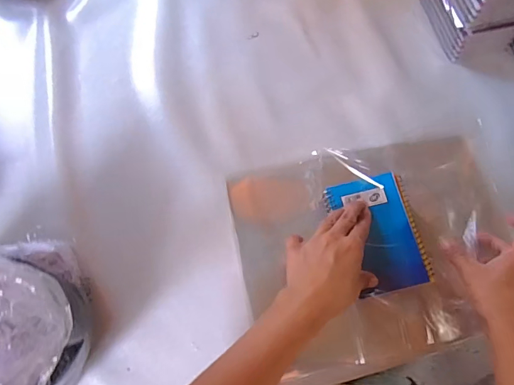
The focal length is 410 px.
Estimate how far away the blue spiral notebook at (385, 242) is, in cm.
46.0
